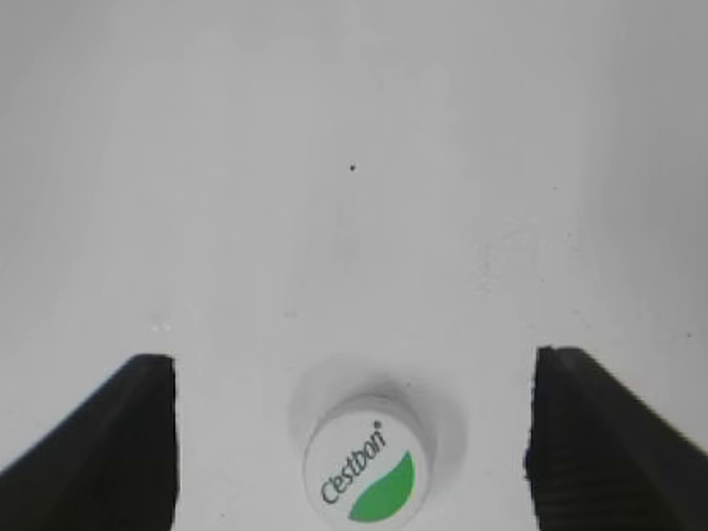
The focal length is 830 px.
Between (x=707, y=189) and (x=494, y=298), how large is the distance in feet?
0.182

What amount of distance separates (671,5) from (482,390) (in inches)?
3.99

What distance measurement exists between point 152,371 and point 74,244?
11.8cm

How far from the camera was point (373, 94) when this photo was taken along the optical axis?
0.204 metres

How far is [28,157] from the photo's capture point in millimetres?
216

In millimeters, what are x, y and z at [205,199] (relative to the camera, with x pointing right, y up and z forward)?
(-38, 17, 211)

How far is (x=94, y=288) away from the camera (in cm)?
21.6

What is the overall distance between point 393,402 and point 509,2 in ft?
0.330

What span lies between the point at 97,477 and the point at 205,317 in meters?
0.125

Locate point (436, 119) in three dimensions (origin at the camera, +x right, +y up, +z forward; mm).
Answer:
(20, 36, 202)

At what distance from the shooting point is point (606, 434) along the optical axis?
0.093 meters

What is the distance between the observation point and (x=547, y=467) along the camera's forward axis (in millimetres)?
113

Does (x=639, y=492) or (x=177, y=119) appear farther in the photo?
(x=177, y=119)

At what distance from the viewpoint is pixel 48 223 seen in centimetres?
21.7

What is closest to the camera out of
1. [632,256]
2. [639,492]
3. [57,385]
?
[639,492]

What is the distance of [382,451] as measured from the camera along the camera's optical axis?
0.198m

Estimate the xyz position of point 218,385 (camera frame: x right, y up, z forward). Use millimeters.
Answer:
(-34, -30, 213)

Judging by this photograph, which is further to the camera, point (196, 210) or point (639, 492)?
point (196, 210)

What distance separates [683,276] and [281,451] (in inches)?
4.19

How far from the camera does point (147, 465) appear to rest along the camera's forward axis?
0.105 m

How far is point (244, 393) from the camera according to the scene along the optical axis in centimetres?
21.2

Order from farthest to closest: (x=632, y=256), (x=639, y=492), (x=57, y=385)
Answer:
(x=57, y=385), (x=632, y=256), (x=639, y=492)
